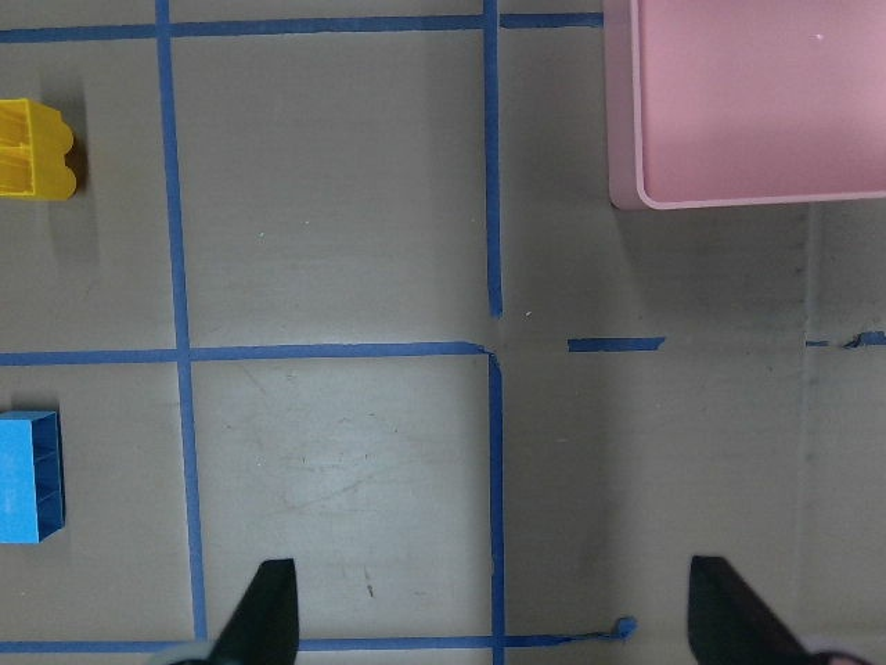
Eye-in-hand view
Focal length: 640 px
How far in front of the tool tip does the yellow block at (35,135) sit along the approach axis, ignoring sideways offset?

Around 0.285 m forward.

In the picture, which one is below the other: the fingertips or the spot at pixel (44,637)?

In the picture, the spot at pixel (44,637) is below the fingertips.

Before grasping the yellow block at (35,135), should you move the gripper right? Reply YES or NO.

NO

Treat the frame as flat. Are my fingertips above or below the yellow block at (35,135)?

The fingertips appear below the yellow block at (35,135) in the frame.

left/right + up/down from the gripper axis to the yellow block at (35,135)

Shift 0.290 m left and 0.160 m up.

